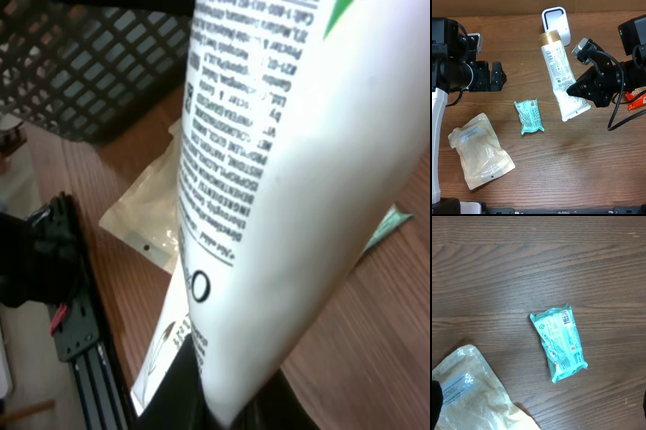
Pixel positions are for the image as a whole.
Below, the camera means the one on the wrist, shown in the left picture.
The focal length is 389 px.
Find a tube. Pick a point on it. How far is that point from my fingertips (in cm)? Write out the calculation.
Where the fingertips would meet: at (224, 355), depth ~ 9.5 cm
Tube: at (289, 156), depth ~ 5.7 cm
Ahead = object depth - fingertip depth = 5.7 - 9.5 = -3.8 cm
Right of the fingertips ~ 1.0 cm
Down from the fingertips ~ -4.3 cm
Total distance = sqrt(ahead**2 + right**2 + down**2) = sqrt((-3.8)**2 + 1.0**2 + (-4.3)**2) = 5.8 cm
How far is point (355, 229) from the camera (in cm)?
6.0
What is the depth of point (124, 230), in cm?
52.0
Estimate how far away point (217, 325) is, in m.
0.07
